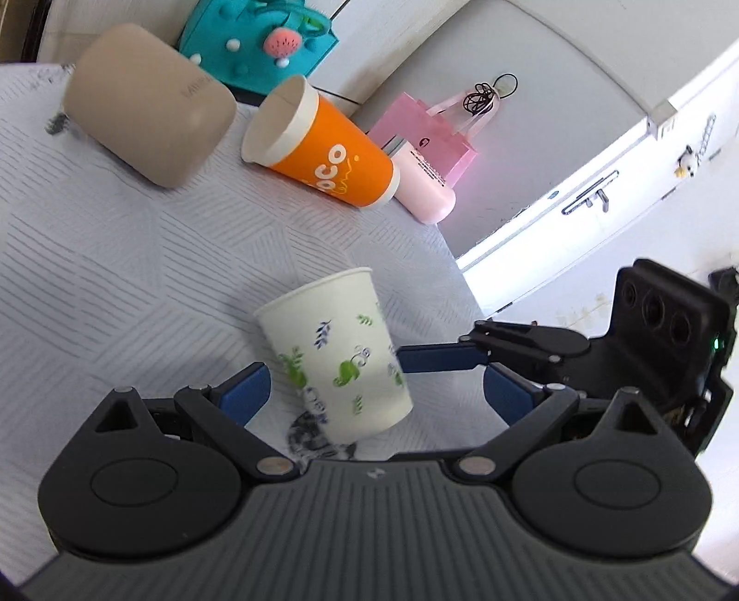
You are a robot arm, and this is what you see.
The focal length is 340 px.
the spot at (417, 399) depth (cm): 25.4
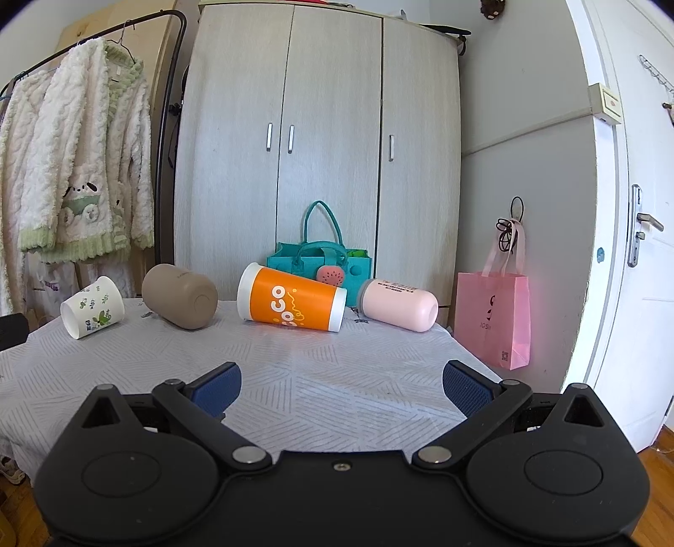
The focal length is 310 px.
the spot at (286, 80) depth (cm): 88.5
